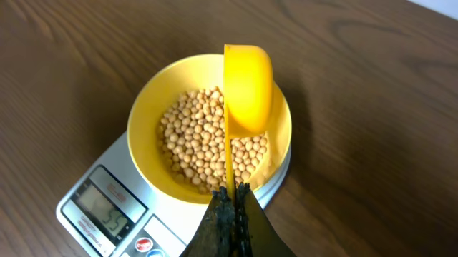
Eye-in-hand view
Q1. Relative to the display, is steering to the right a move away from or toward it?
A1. Away from.

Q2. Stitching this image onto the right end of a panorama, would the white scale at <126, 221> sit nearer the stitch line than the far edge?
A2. Yes.

